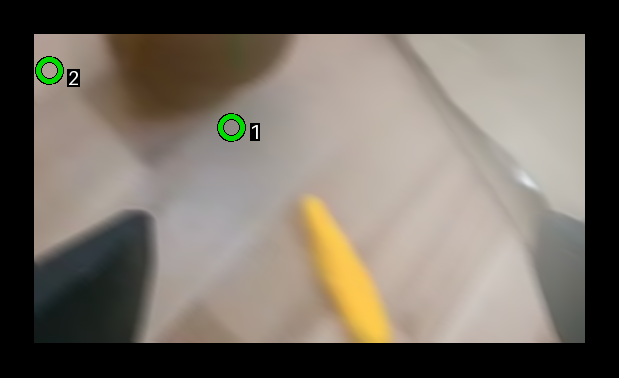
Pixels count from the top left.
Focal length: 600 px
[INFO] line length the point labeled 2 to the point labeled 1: 3 in
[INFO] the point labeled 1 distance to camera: 9 in
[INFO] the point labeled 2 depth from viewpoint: 8 in
